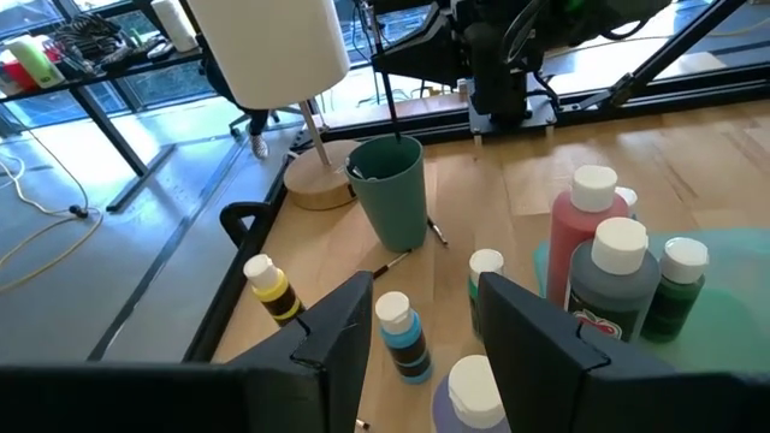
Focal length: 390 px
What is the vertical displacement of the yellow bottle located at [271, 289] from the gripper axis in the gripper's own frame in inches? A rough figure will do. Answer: 5 inches down
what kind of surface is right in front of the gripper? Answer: it's a light wooden tabletop.
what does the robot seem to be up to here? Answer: handling or sorting paint bottles
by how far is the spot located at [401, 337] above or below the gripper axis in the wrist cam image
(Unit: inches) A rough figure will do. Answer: 5 inches down
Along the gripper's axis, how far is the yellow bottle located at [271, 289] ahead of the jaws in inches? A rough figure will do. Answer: about 9 inches
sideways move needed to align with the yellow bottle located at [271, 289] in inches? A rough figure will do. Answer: 5 inches to the left
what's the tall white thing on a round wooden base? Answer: it looks like a table lamp with a white shade.
